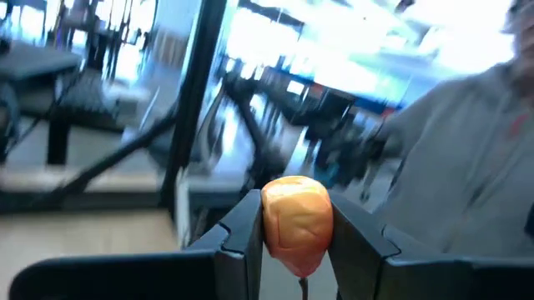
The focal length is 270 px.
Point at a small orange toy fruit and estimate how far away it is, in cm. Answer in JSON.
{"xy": [297, 220], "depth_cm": 8.7}
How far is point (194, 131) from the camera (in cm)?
56.6
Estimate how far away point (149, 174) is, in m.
0.720
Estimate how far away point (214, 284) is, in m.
0.040
